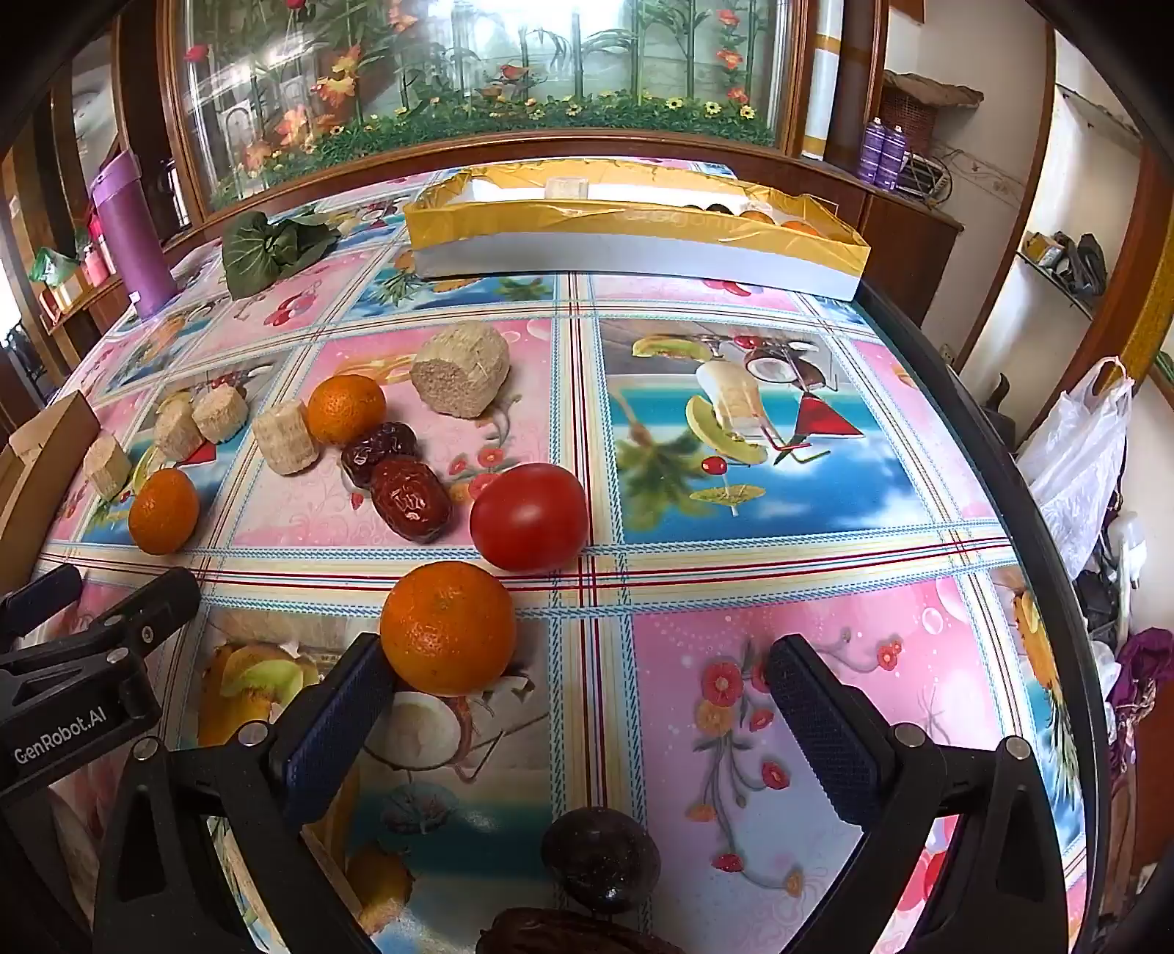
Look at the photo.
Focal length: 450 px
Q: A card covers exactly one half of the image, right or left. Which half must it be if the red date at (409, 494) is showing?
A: Right
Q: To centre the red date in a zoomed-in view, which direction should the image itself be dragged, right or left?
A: Right
